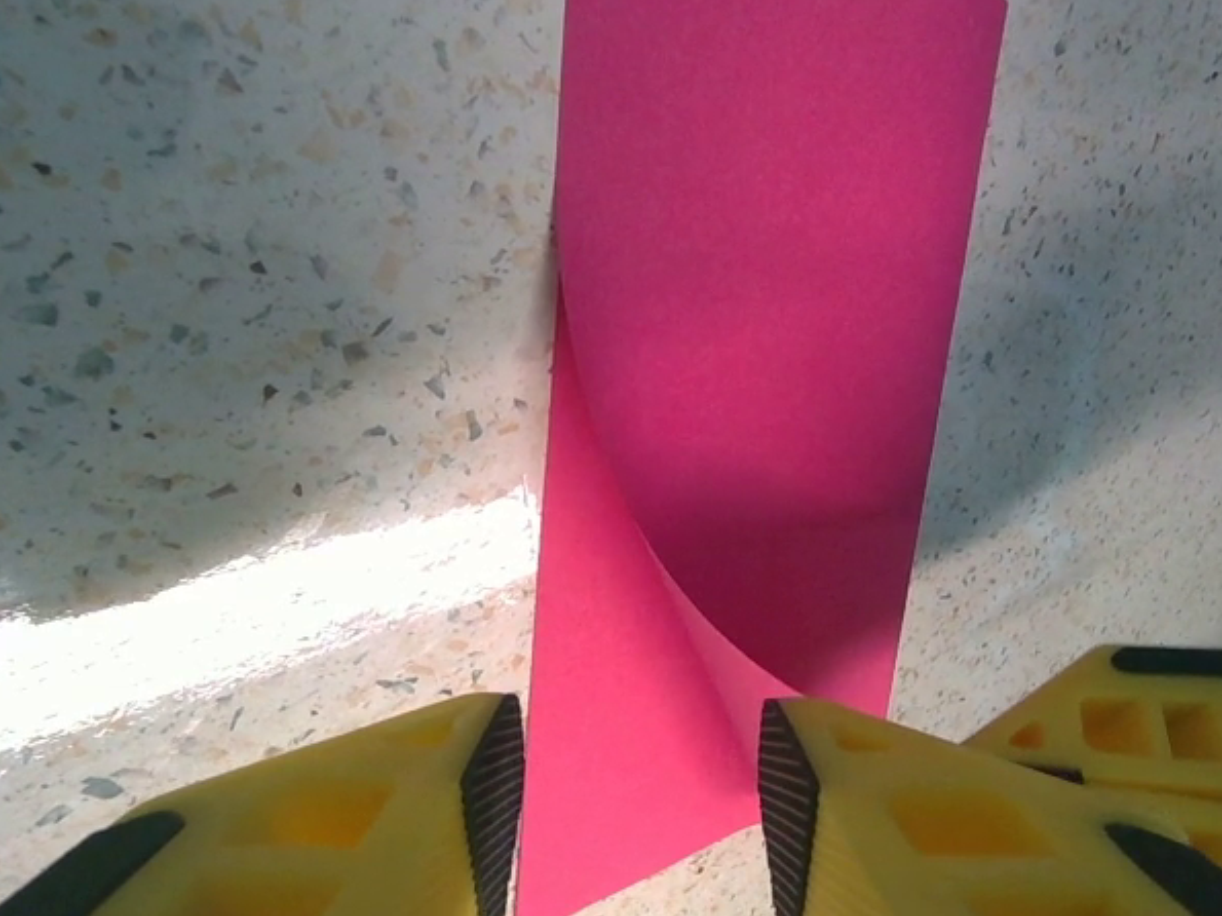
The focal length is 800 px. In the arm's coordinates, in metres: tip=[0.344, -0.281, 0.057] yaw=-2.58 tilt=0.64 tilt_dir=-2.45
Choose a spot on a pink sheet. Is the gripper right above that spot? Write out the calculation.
Pink sheet: at (775, 109)
Going straight down, the gripper lands at: (473, 564)
Offset right in the image: about 0.058 m
Offset up in the image: about 0.068 m
Image right, in the arm's axes = (cos(yaw), sin(yaw)) = (cos(-2.58), sin(-2.58)) = (-0.846, -0.533)
Image up, in the arm's axes = (-sin(yaw), cos(yaw)) = (0.533, -0.846)
Move = offset right * image right + offset up * image up = 0.058 * (-0.846, -0.533) + 0.068 * (0.533, -0.846) = (-0.013, -0.088) m
Goal = tip + move = (0.344, -0.281) + (-0.013, -0.088) = (0.331, -0.369) m
Length of the move = sqrt((-0.013)^2 + (-0.088)^2) = 0.089 m
Lined up (within 0.02 m)? 0.089 >= 0.02, so no
